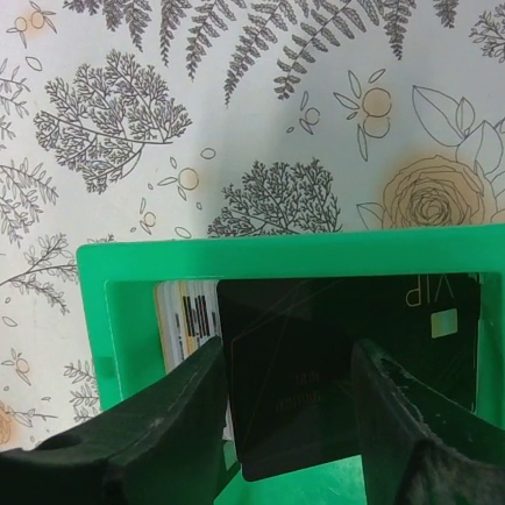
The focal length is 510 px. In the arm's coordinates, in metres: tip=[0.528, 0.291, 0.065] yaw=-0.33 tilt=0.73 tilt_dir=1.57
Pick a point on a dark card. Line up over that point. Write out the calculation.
Dark card: at (318, 326)
Going straight down, the gripper lands at: (290, 346)
Error right in the picture ~ 0.008 m
Error up in the picture ~ 0.006 m
Picture right, in the arm's axes = (cos(yaw), sin(yaw)) = (cos(-0.33), sin(-0.33)) = (0.946, -0.324)
Picture up, in the arm's axes = (-sin(yaw), cos(yaw)) = (0.324, 0.946)
Move = error right * picture right + error up * picture up = 0.008 * (0.946, -0.324) + 0.006 * (0.324, 0.946) = (0.010, 0.003) m
New position = tip + move = (0.528, 0.291) + (0.010, 0.003) = (0.538, 0.294) m
Length of the move = sqrt(0.010**2 + 0.003**2) = 0.010 m
Lined up before the move (within 0.02 m)? 0.010 < 0.02, so yes
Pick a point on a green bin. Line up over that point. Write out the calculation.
Green bin: at (307, 250)
Going straight down, the gripper lands at: (290, 346)
Error right in the picture ~ 0.010 m
Error up in the picture ~ 0.031 m
Picture right, in the arm's axes = (cos(yaw), sin(yaw)) = (cos(-0.33), sin(-0.33)) = (0.946, -0.324)
Picture up, in the arm's axes = (-sin(yaw), cos(yaw)) = (0.324, 0.946)
Move = error right * picture right + error up * picture up = 0.010 * (0.946, -0.324) + 0.031 * (0.324, 0.946) = (0.020, 0.026) m
New position = tip + move = (0.528, 0.291) + (0.020, 0.026) = (0.548, 0.317) m
Length of the move = sqrt(0.020**2 + 0.026**2) = 0.033 m
Lined up before the move (within 0.02 m)? 0.033 >= 0.02, so no
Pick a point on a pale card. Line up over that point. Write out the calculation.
Pale card: at (184, 320)
Going straight down, the gripper lands at: (290, 346)
Error right in the picture ~ -0.032 m
Error up in the picture ~ 0.007 m
Picture right, in the arm's axes = (cos(yaw), sin(yaw)) = (cos(-0.33), sin(-0.33)) = (0.946, -0.324)
Picture up, in the arm's axes = (-sin(yaw), cos(yaw)) = (0.324, 0.946)
Move = error right * picture right + error up * picture up = -0.032 * (0.946, -0.324) + 0.007 * (0.324, 0.946) = (-0.028, 0.017) m
New position = tip + move = (0.528, 0.291) + (-0.028, 0.017) = (0.500, 0.308) m
Length of the move = sqrt((-0.028)**2 + 0.017**2) = 0.033 m
Lined up before the move (within 0.02 m)? 0.033 >= 0.02, so no
